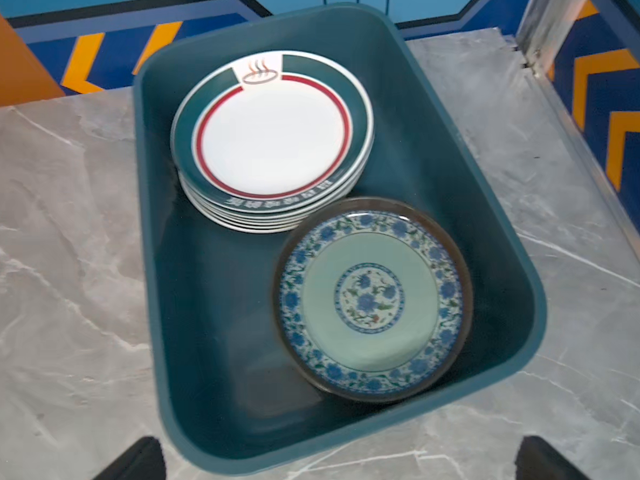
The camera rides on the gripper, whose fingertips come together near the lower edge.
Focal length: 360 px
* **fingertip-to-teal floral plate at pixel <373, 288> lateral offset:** right by 1 inch
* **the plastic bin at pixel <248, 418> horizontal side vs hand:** left
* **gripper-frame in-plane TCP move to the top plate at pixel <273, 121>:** left by 3 inches; up by 1 inch
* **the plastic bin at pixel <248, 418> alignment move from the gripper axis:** left by 3 inches; down by 5 inches
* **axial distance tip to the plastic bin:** 5 inches
